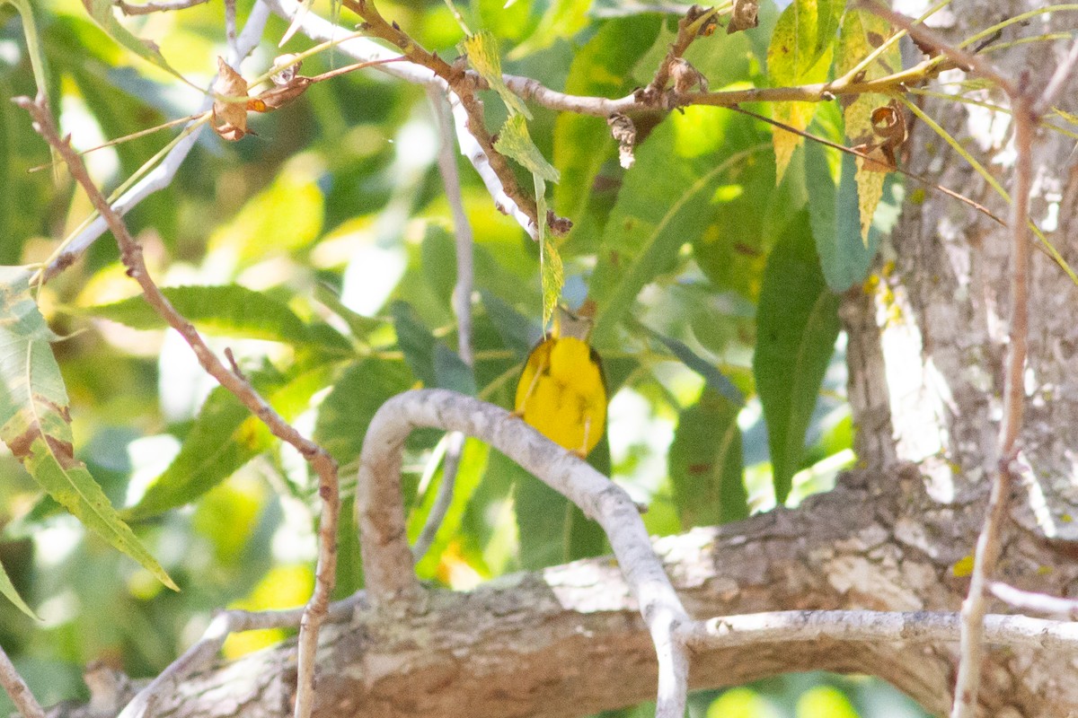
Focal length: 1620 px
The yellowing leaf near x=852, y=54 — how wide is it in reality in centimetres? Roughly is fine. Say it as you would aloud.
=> three centimetres
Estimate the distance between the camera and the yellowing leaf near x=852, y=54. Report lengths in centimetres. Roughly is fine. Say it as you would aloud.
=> seventy-four centimetres
